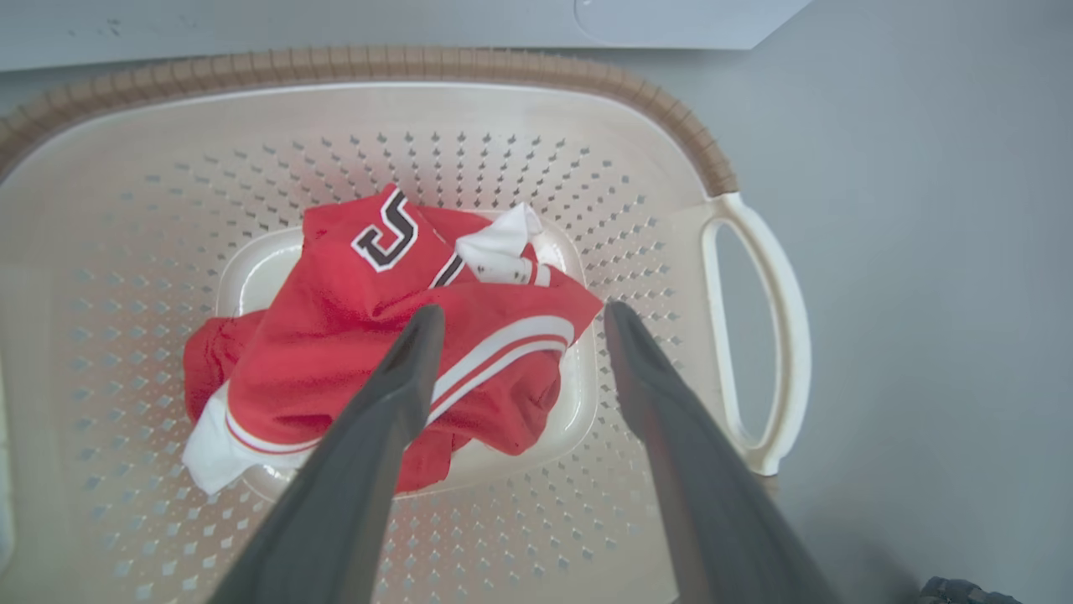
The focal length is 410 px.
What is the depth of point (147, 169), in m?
0.169
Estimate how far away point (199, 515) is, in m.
0.199
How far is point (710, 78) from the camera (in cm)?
34.5
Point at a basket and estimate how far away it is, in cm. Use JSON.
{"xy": [173, 158], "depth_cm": 17.2}
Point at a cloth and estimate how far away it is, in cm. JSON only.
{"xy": [281, 361], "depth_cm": 19.0}
